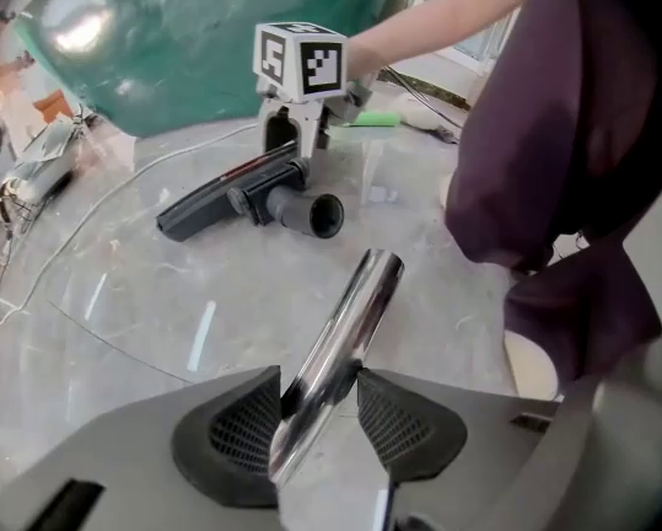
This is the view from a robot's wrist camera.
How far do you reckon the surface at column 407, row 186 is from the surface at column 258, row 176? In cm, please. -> I get 24.5 centimeters.
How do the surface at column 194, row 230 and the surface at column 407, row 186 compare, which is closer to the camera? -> The surface at column 194, row 230, by the look of it.
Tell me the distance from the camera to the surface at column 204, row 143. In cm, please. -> Around 33.1 centimeters.
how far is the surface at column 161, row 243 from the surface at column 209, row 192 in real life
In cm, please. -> Estimated: 10.1 centimeters.
